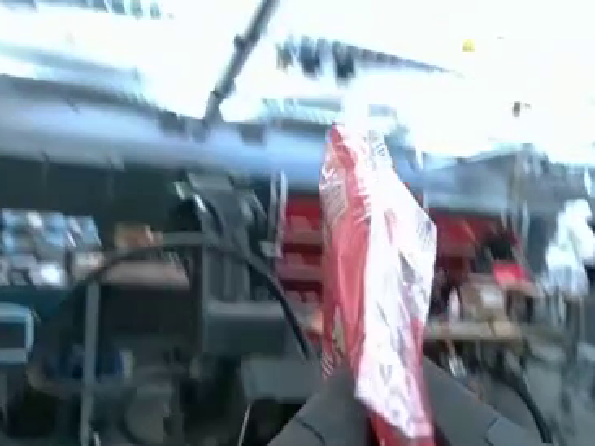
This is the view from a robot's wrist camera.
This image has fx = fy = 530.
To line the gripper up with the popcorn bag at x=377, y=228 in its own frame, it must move 3.3 cm up.
